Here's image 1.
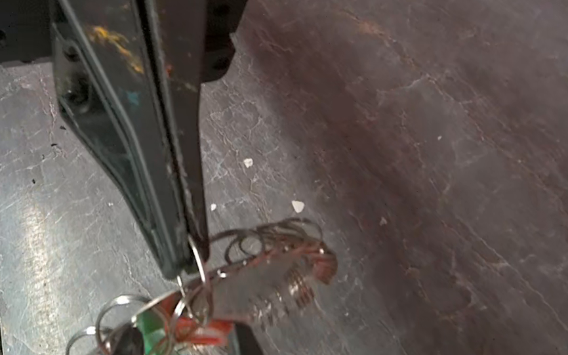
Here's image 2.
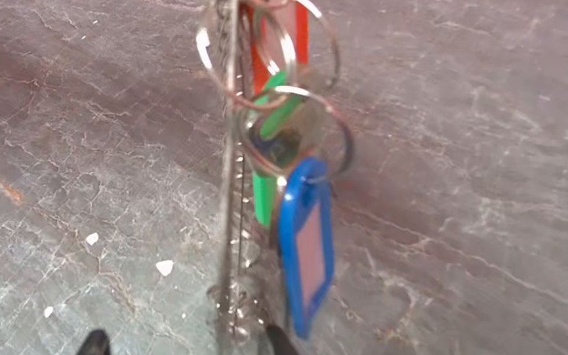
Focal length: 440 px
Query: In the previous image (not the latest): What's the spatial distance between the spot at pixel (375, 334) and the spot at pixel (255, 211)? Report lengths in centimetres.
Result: approx 10.5 cm
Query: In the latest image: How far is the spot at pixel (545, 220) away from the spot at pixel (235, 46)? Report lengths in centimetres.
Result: They're about 22.3 cm apart.
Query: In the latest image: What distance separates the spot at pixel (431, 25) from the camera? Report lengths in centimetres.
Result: About 39.9 cm.
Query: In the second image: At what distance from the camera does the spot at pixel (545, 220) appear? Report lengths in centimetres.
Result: The depth is 27.2 cm.
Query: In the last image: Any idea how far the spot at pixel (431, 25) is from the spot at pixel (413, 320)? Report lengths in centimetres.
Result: About 25.4 cm, straight-line.
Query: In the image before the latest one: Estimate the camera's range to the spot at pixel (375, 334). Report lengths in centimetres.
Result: About 32.8 cm from the camera.
